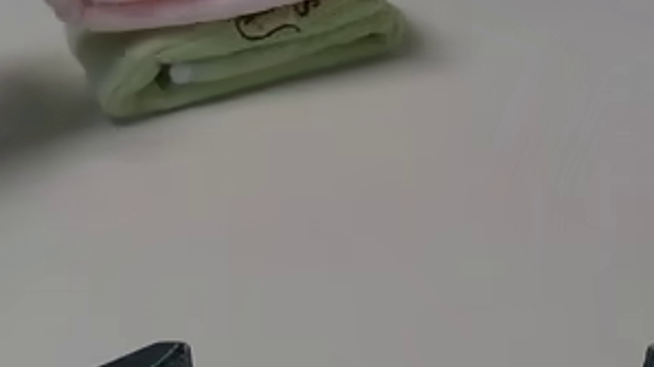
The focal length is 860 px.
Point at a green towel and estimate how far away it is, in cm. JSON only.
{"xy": [156, 71], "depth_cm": 43.8}
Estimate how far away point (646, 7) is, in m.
0.508
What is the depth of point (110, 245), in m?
0.346
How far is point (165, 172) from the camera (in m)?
0.389
